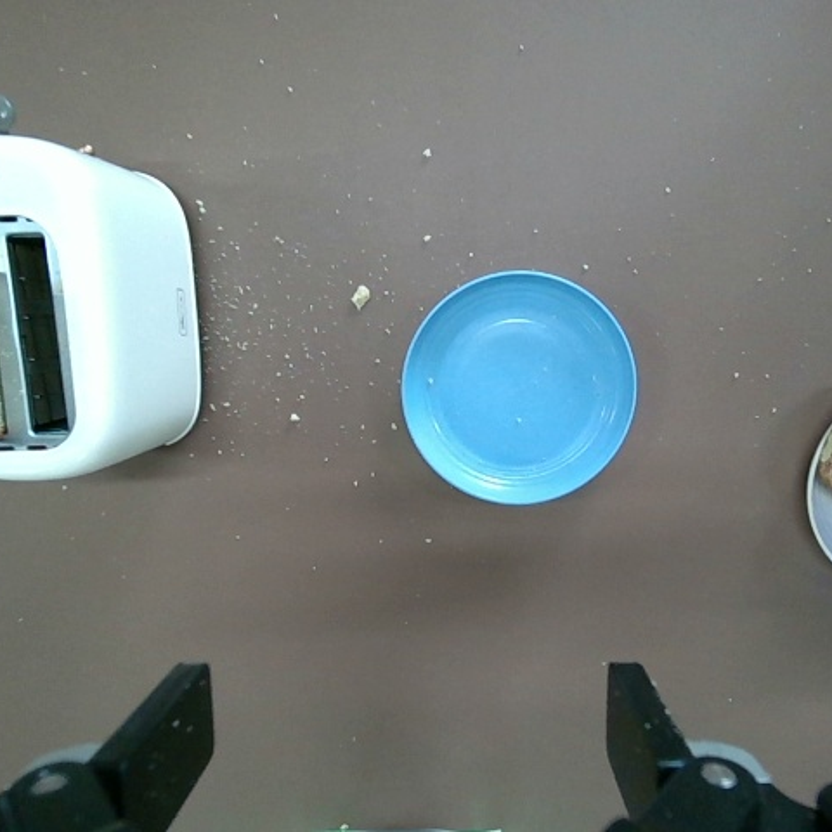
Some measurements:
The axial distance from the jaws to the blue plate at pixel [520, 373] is 16.7 in.
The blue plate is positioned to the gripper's right.
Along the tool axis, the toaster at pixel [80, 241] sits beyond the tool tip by 10.7 in.
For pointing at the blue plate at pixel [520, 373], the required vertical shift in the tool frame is up.
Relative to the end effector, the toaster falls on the left.
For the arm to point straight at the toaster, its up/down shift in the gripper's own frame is 6.1 in up.
